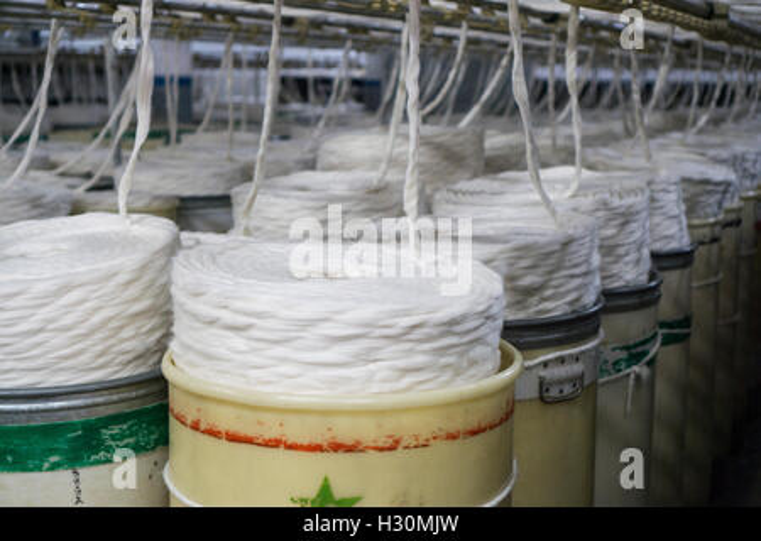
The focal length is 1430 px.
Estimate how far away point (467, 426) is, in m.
1.909
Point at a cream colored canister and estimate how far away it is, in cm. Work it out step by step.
Position in the image: (342, 443)
Endpoints: (169, 450), (511, 443)
Size in pixels = √((511 - 169)² + (450 - 443)²) = 342 px
True size ≈ 45.0 cm
Depth = focal length · true size / size in pixels = 1430 · 45.0 / 342 = 188.2 cm
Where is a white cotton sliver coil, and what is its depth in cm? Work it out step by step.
Position in the image: (327, 325)
Endpoints: (175, 308), (496, 342)
Size in pixels = √((496 - 175)² + (342 - 308)²) = 323 px
True size ≈ 43.0 cm
Depth = focal length · true size / size in pixels = 1430 · 43.0 / 323 = 190.4 cm
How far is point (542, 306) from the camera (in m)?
2.461
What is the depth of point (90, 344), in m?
2.100
